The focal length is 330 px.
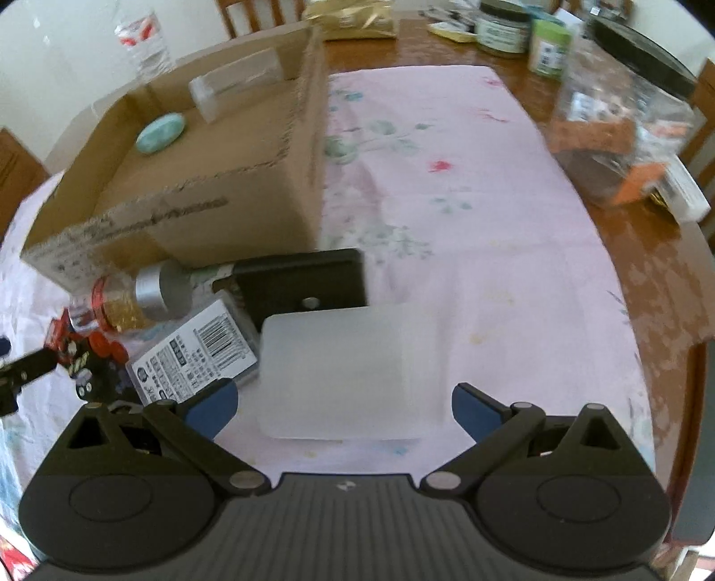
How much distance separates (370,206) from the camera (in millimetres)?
225

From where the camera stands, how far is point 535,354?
170 millimetres

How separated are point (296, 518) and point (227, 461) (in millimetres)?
23

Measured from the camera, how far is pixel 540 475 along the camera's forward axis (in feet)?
0.169

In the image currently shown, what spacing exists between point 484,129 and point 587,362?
21.3 cm

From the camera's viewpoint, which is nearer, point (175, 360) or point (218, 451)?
point (218, 451)

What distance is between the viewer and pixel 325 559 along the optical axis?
0.121 ft

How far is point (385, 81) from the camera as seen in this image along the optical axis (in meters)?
0.297

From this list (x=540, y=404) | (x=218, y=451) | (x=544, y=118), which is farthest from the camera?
(x=544, y=118)

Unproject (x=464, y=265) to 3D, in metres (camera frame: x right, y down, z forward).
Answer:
(0.074, -0.026, 0.198)

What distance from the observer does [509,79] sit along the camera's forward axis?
11.39 inches

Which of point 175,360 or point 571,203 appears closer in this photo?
point 175,360

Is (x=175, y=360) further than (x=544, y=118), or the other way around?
(x=544, y=118)

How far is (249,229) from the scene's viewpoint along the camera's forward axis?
0.589ft

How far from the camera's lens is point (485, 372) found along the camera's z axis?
0.171m

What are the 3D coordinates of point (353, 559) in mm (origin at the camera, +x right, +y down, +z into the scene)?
(1, 36, 37)

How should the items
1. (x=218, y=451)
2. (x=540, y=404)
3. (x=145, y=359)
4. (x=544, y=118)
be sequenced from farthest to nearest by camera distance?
(x=544, y=118) > (x=145, y=359) > (x=540, y=404) > (x=218, y=451)

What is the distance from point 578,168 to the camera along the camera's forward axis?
208 millimetres

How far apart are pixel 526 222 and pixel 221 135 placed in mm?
273

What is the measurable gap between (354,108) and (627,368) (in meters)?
0.313

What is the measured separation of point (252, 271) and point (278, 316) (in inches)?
1.13

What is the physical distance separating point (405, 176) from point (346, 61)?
9.17 inches

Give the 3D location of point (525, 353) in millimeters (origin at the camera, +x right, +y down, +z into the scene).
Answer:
(104, 27, 171)
